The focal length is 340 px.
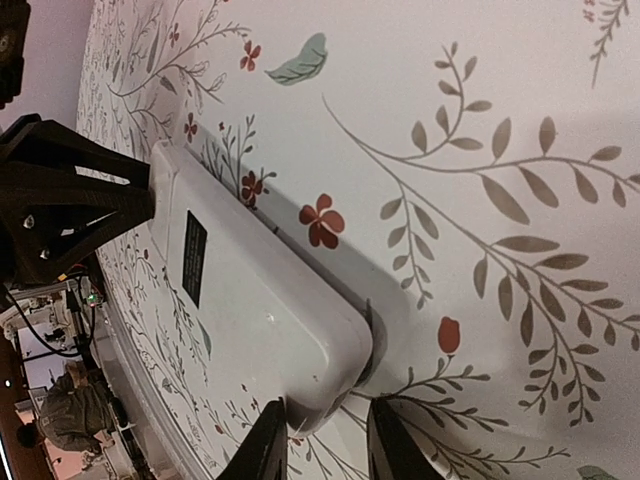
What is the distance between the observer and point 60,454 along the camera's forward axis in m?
2.087

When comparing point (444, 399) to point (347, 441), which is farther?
point (347, 441)

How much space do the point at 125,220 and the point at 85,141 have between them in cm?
5.1

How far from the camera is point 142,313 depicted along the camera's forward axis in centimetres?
26.8

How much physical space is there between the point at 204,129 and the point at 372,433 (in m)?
0.134

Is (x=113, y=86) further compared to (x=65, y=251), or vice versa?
(x=113, y=86)

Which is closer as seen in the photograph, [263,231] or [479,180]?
[479,180]

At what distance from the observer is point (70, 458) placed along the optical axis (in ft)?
6.949

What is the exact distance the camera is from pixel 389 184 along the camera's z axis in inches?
3.25

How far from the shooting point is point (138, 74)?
202 millimetres

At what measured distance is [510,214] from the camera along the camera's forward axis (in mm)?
63

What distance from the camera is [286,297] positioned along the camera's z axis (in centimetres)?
8.7

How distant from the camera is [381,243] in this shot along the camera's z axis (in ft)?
0.285

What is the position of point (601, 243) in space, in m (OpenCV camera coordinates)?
(0.054, 0.001, 0.050)

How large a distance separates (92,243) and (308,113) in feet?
0.418

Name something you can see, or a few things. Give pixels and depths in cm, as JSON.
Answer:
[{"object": "remote control", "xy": [250, 289], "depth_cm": 9.6}]

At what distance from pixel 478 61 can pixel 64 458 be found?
3.805 metres

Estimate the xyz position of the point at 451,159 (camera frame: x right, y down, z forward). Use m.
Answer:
(0.029, -0.017, 0.070)
